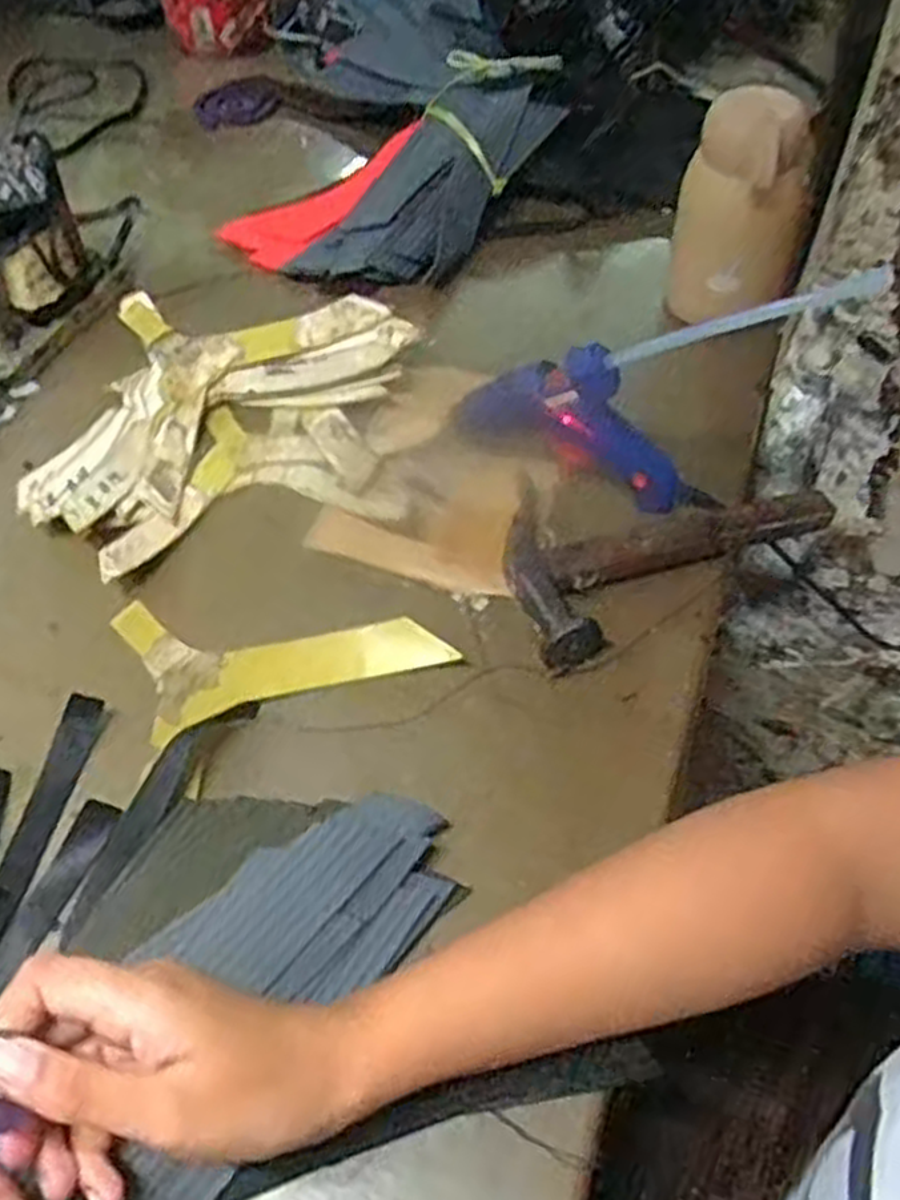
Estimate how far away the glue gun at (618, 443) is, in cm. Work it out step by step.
Endpoints: (457, 404), (888, 288)
Physical size ≈ 22.8 cm
Apparent size = √((888 - 457)² + (404 - 288)²) = 446 px
Focal length ≈ 990 px
Distance from the camera = focal length × physical size / apparent size = 990 × 22.8 / 446 = 50.6 cm
